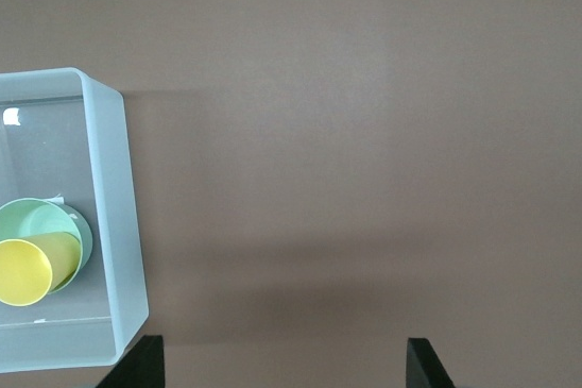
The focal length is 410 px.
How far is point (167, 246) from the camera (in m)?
0.542
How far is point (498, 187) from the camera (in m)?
0.529
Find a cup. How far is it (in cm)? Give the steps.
Position in the image: (18, 271)
Opposite edges: (26, 237), (38, 301)
Apparent size = √((38 − 26)² + (301 − 237)²) = 65 px
Real size ≈ 7.0 cm
Depth = focal length × real size ÷ apparent size = 410 × 7.0 ÷ 65 = 44.2 cm
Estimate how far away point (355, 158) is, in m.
0.527
